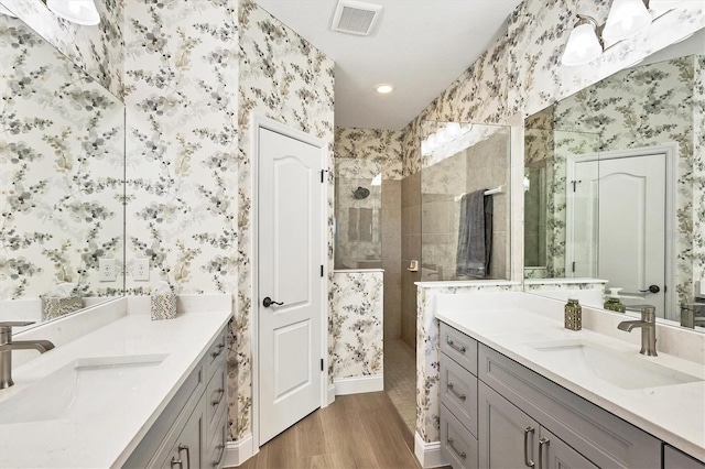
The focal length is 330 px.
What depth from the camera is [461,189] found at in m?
2.29

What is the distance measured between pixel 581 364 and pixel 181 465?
5.07ft

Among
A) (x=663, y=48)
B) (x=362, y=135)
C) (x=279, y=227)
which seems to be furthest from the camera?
(x=362, y=135)

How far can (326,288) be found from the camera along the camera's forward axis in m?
2.63

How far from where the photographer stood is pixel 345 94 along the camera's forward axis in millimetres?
3334

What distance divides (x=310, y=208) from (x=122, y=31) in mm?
1510

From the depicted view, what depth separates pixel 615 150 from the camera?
4.68 feet

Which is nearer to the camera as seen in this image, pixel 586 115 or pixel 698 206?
pixel 698 206

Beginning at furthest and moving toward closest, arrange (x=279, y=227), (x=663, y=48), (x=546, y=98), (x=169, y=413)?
1. (x=279, y=227)
2. (x=546, y=98)
3. (x=663, y=48)
4. (x=169, y=413)

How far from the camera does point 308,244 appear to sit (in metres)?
2.49

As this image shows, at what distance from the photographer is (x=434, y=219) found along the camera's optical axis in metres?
2.45

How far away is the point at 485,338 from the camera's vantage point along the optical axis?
1456mm

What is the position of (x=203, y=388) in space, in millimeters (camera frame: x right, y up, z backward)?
(-622, -640, -1356)

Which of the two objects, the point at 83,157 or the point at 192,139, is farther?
the point at 192,139

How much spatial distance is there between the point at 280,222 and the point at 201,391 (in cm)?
118

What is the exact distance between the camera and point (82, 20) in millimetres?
1315

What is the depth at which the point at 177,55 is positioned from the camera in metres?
1.89

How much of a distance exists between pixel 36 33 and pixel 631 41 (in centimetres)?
236

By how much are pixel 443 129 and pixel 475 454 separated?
1.97 m

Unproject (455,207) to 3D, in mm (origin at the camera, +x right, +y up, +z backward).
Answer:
(734, 192, -2320)

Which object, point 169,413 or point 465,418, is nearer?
point 169,413

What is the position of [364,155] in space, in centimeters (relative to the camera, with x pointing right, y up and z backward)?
(16, 108, -445)

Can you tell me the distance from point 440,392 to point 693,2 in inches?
80.1
